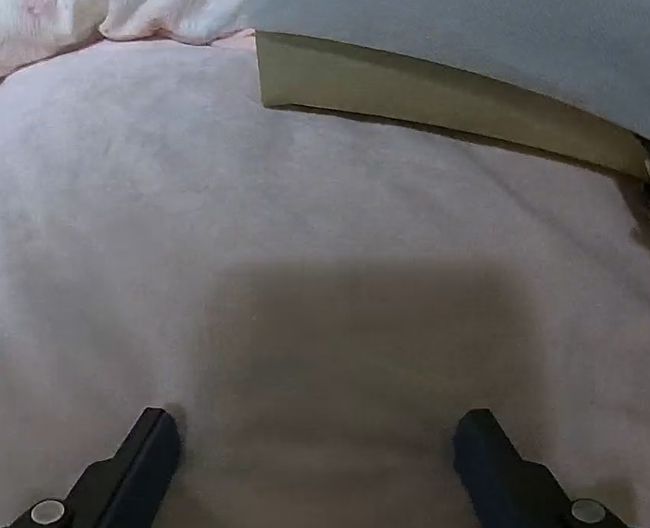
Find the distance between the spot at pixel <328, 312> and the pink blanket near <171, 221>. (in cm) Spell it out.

six centimetres

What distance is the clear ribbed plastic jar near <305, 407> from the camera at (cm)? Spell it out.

not in this picture

